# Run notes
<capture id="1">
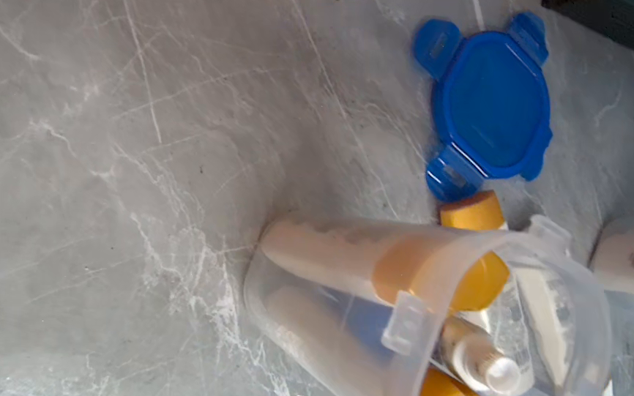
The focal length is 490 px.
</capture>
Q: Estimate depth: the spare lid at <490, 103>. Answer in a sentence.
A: I'd estimate 0.328 m.
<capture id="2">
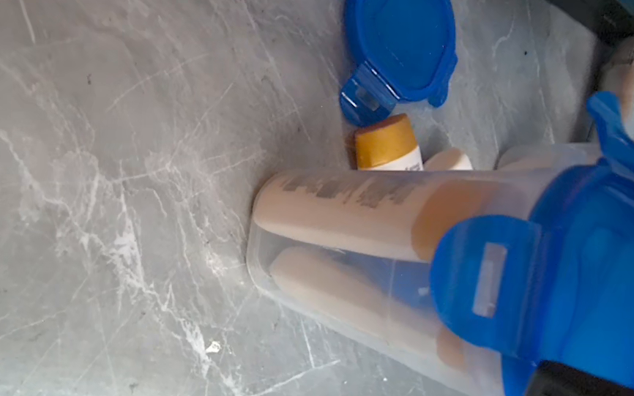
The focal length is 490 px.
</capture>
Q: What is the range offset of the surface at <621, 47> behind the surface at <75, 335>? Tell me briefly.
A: Something like 0.278 m.
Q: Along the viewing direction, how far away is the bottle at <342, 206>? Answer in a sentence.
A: I'd estimate 0.205 m.
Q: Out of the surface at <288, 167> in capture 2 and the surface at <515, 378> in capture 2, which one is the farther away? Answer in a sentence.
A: The surface at <288, 167> in capture 2 is the more distant one.
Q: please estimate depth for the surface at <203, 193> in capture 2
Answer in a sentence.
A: That's 0.235 m.
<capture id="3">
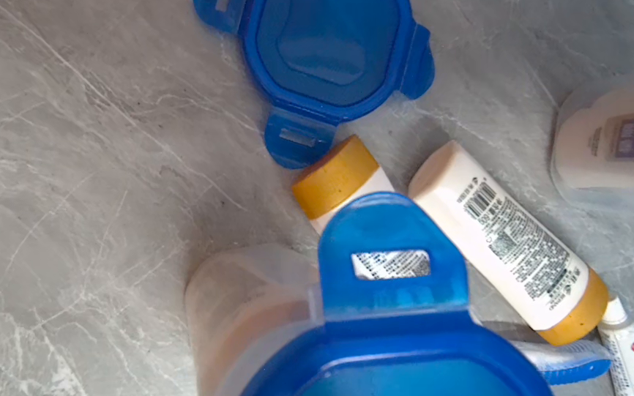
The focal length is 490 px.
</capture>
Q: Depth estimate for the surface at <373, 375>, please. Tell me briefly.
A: Somewhere near 0.106 m.
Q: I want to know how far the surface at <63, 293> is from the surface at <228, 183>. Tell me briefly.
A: Looks like 0.094 m.
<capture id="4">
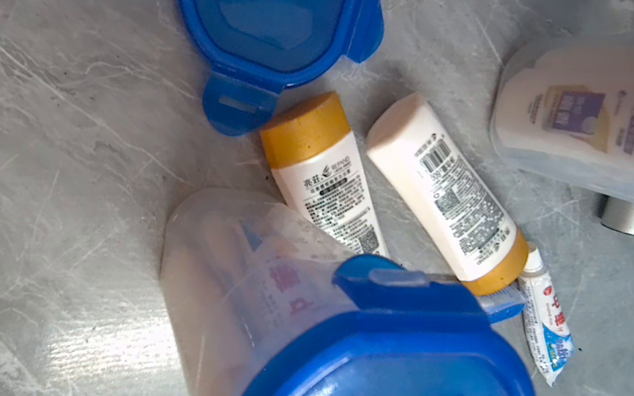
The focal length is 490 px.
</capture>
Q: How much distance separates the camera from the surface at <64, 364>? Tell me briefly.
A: Around 0.222 m.
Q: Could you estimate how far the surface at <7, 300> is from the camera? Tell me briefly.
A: Around 0.204 m.
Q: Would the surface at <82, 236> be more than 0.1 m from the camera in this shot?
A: Yes
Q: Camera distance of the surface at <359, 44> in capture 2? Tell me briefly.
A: 0.283 m.
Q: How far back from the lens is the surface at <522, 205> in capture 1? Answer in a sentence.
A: That's 0.362 m.
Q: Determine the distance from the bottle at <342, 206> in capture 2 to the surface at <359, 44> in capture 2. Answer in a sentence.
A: They're about 0.115 m apart.
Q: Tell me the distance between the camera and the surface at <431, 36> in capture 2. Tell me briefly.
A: 0.321 m from the camera.
